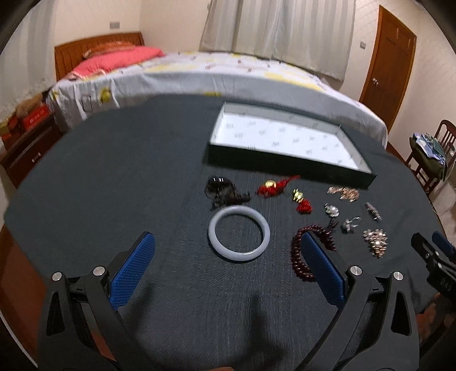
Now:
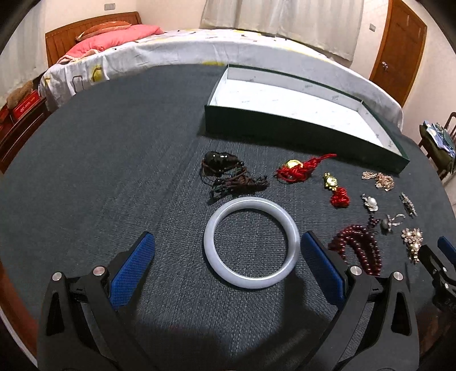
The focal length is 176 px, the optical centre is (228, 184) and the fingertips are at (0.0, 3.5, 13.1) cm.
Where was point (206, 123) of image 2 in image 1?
[208, 156]
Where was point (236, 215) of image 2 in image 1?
[229, 217]
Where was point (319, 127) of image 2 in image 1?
[293, 158]
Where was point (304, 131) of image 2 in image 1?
[281, 161]
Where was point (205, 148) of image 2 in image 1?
[208, 173]
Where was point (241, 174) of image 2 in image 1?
[232, 191]
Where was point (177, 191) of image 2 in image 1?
[189, 202]
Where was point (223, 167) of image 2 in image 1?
[220, 187]
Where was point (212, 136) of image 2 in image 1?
[213, 164]
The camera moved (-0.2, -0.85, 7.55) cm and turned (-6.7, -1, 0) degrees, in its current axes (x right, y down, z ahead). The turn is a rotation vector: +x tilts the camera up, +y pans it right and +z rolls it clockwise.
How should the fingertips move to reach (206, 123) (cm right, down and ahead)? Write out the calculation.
In image 1: (208, 156)
Lens distortion: too large to triangulate
Estimated depth ≈ 18.5 cm
Right of the camera ≈ -2.3 cm
Down from the camera ≈ -6.7 cm
From the fingertips = (right, down, depth) − fingertips = (-2.3, -6.7, 18.5) − (0.0, 3.5, 13.1) = (-2.3, -10.2, 5.4) cm
Between the fingers? no
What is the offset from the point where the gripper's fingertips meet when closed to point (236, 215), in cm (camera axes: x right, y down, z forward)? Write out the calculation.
In image 1: (229, 217)
Lens distortion: small
Corrected for the turn = (229, 217) rotated by (6.7, 1, 0) degrees = (232, 196)
Parallax in y = 196 − 215 = -19 px
Pixels from centre = 196 − 184 = 12 px
Depth = (focal length × move down − pixels from centre × move ahead) / parallax = (176 × (-0.85) − 12 × 7.55) / (-19) = (-149.6 − 90.6) / (-19) = -240.2 / (-19) = 12.6 cm
Right of the camera = (x − centre x) × depth / focal length = (236 − 228) × 12.6 / 176 = 0.6 cm
Down from the camera = (y − centre y) × depth / focal length = (215 − 184) × 12.6 / 176 = 2.2 cm
From the fingertips = (right, down, depth) − fingertips = (0.6, 2.2, 12.6) − (0.0, 3.5, 13.1) = (0.6, -1.3, -0.5) cm
Between the fingers? maybe
